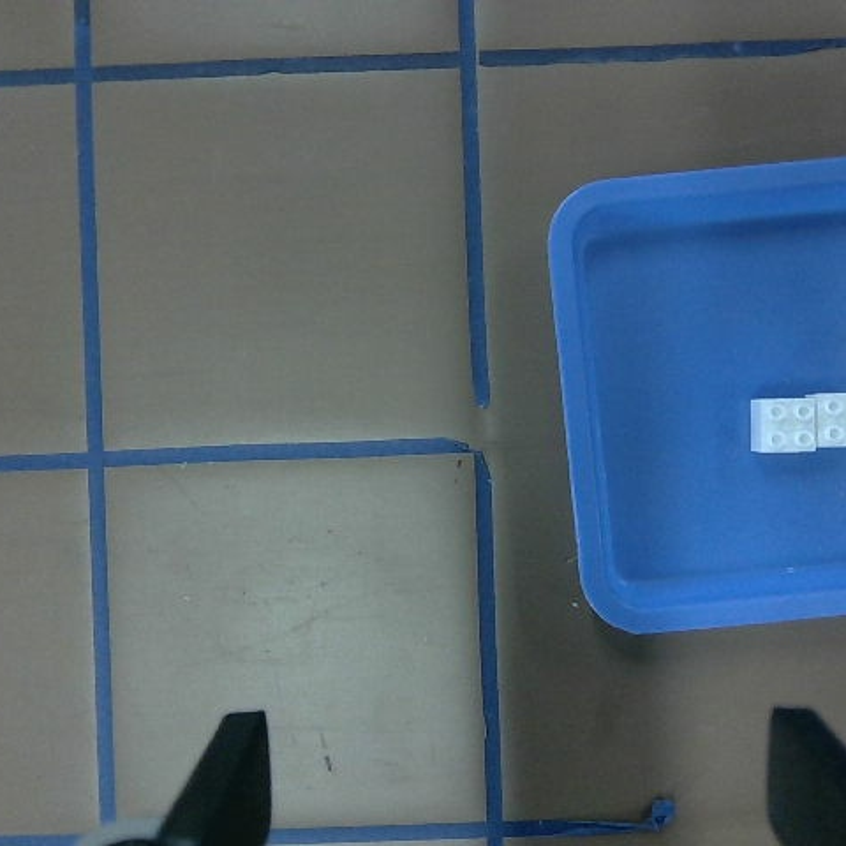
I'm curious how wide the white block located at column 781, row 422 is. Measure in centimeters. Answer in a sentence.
For the white block located at column 781, row 422, the width is 3.7 cm.

